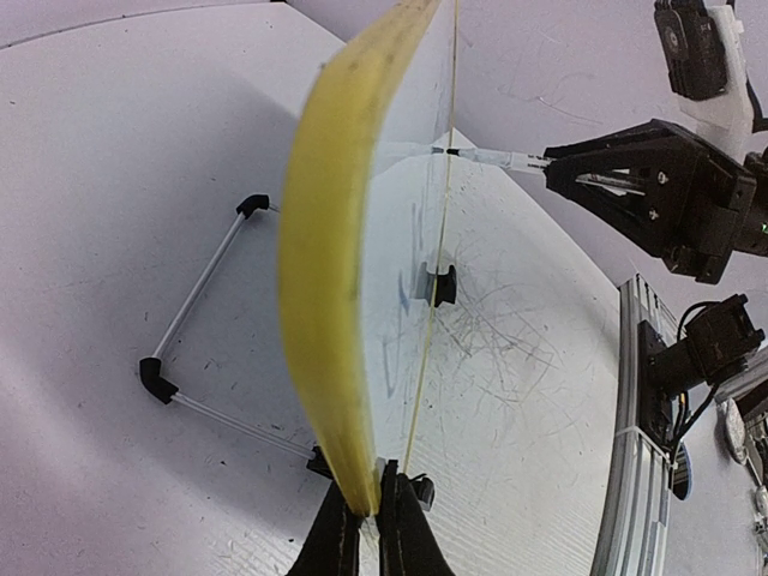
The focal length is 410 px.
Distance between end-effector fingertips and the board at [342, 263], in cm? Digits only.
7.7
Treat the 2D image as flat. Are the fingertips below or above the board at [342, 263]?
below
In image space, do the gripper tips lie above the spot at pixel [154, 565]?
yes
